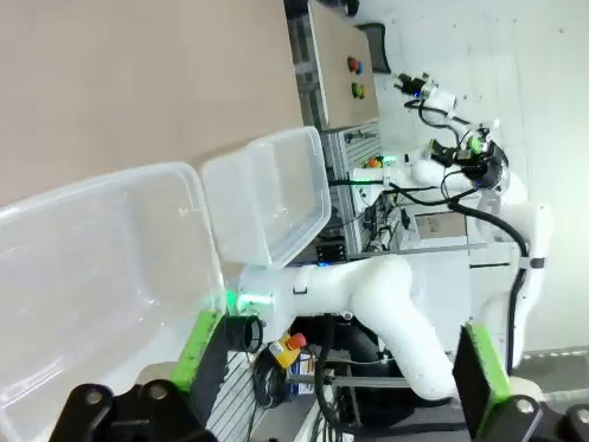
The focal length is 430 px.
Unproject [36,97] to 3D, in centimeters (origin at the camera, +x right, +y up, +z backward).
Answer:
(-28.2, 13.2, -39.6)

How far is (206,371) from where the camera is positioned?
0.399ft

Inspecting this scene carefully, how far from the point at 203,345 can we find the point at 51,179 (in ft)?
1.268

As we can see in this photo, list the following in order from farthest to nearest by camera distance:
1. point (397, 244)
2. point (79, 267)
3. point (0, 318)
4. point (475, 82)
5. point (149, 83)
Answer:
point (475, 82)
point (397, 244)
point (149, 83)
point (79, 267)
point (0, 318)

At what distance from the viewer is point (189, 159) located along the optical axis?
0.655m

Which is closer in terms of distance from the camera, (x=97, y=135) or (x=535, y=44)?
(x=97, y=135)

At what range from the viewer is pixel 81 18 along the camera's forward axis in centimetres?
44.9

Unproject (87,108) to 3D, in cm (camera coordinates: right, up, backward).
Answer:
(-25.2, 13.4, -46.7)

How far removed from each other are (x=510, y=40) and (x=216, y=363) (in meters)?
3.159

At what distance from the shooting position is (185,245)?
63.1 centimetres

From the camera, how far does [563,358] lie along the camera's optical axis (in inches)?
117.77

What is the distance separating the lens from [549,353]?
3053 mm

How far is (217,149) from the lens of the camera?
727 mm

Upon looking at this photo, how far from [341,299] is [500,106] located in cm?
242.5

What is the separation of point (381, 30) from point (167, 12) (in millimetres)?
2363

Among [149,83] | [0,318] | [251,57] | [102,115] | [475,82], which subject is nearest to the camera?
[0,318]

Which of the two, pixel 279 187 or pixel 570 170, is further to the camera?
pixel 570 170

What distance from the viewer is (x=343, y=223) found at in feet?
7.111

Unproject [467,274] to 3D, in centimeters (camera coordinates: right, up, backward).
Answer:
(86.6, -27.0, -203.0)

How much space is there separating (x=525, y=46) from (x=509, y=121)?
56.3 centimetres

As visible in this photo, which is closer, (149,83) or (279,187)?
(149,83)

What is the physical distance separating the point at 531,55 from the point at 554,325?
2105mm

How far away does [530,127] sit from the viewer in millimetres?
2666
